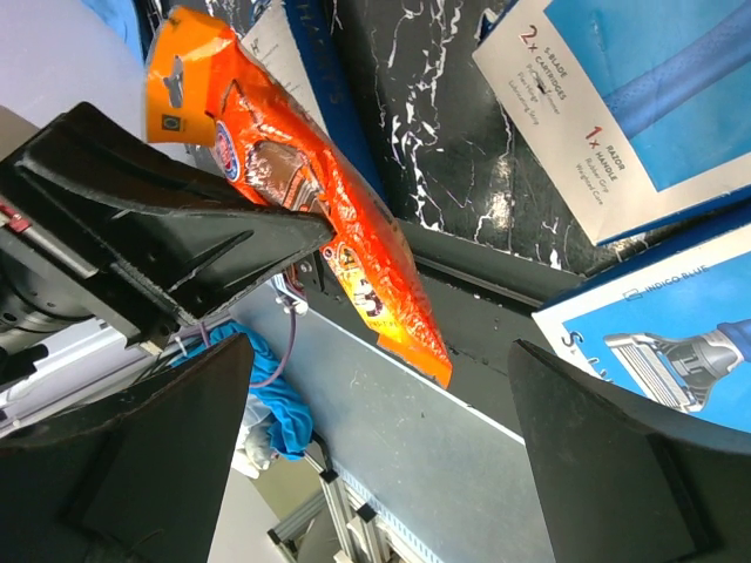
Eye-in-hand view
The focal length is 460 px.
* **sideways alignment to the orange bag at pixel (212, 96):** Left by 64 mm.
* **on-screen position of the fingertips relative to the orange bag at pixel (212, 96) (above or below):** Below.
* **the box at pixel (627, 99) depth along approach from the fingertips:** 93 mm.
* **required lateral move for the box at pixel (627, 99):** Right.
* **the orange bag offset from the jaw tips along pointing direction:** 93 mm.
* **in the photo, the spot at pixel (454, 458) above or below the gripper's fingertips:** Below.
